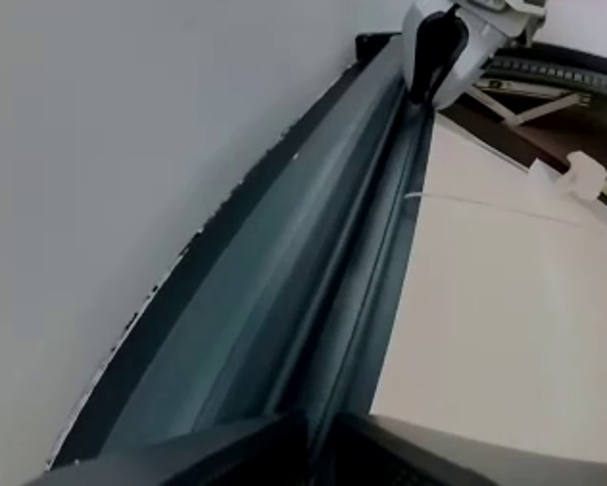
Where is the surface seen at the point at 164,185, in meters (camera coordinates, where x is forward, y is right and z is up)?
(0.200, -0.100, 0.043)

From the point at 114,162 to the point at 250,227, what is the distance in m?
0.102

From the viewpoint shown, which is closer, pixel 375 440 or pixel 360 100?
pixel 375 440

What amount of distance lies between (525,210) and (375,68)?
1.024 feet

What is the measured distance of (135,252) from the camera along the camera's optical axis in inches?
7.19

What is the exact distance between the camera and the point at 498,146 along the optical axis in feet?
1.517

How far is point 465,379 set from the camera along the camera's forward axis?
217 mm

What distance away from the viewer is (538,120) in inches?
16.56

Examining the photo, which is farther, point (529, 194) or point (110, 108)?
point (529, 194)

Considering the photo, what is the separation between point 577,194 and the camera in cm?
39.4

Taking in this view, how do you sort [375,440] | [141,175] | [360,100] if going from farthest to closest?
[360,100], [141,175], [375,440]

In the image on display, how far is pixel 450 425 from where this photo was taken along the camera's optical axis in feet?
0.627

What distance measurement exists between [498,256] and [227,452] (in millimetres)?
366

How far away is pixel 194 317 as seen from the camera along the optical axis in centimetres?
12.2

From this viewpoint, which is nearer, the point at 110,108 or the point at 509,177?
the point at 110,108

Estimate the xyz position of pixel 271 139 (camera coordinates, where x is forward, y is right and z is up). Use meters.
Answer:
(0.309, -0.035, 0.113)

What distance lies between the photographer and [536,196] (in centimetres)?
41.5

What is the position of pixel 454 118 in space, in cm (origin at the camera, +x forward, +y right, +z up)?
(47.2, 26.8, 23.2)

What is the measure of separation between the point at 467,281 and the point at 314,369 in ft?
0.787

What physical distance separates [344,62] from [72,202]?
0.473 metres

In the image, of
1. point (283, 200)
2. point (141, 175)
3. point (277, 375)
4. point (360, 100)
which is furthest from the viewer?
point (360, 100)

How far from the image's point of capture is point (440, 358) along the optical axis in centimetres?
22.8

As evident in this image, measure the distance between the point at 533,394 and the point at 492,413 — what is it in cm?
5.9
